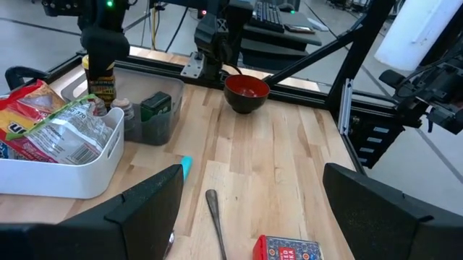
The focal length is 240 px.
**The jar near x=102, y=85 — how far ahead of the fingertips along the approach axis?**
13.7 in.

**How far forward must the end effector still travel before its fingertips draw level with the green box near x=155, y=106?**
12.1 in.

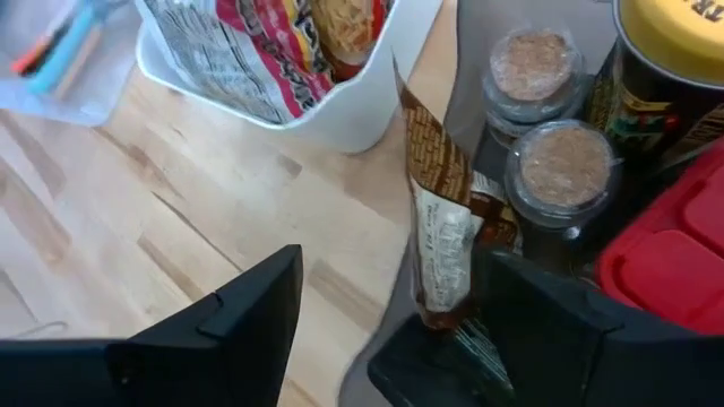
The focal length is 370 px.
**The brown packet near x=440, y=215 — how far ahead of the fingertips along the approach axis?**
0.5 in.

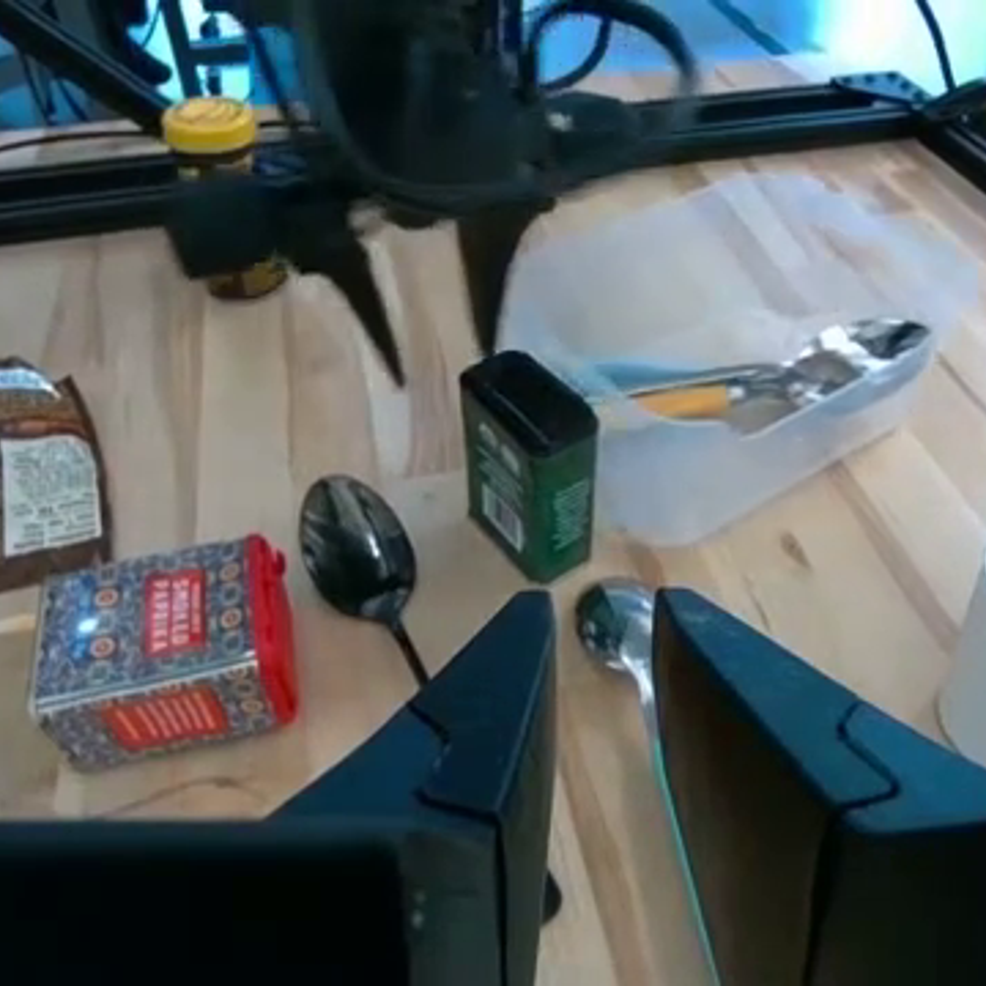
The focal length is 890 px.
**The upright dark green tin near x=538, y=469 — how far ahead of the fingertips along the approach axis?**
8.6 in.

